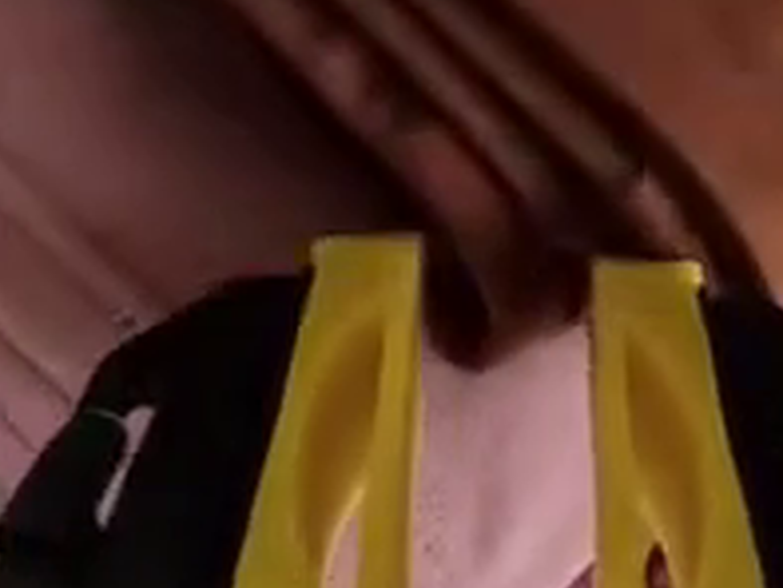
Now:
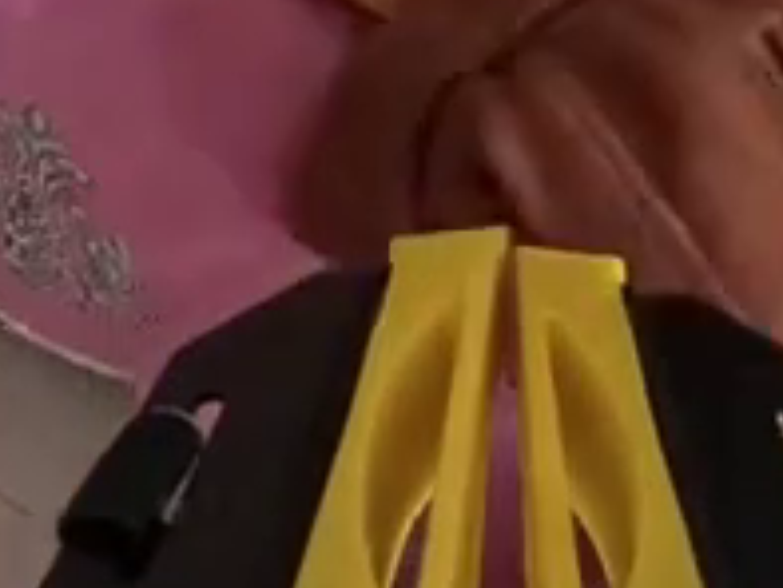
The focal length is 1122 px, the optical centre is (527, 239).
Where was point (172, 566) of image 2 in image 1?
on the gripper
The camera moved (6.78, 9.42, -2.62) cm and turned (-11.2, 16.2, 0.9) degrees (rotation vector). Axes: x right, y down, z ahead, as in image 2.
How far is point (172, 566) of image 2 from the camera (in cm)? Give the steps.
Match in image 1: it moves with the camera, so can't triangulate
Depth by eye ≈ 8.1 cm
